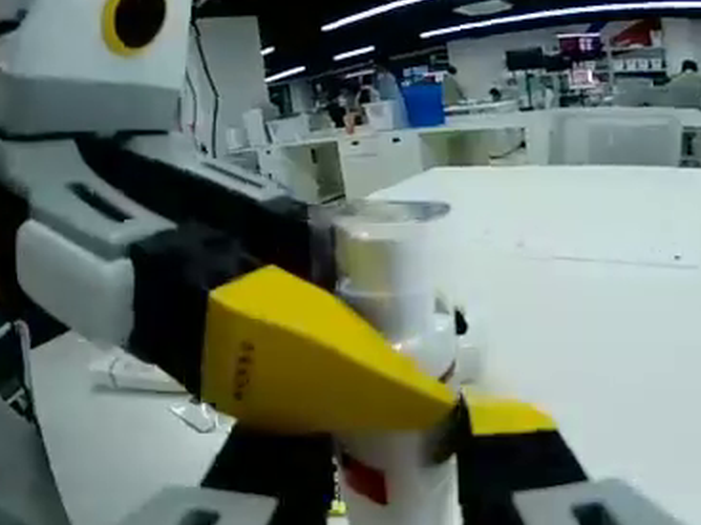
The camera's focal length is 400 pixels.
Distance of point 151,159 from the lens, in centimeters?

12.1 cm

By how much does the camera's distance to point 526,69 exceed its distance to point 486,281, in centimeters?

414.3 cm

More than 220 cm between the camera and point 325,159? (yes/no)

yes

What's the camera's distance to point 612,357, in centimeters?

27.4 cm

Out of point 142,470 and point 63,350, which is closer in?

point 142,470

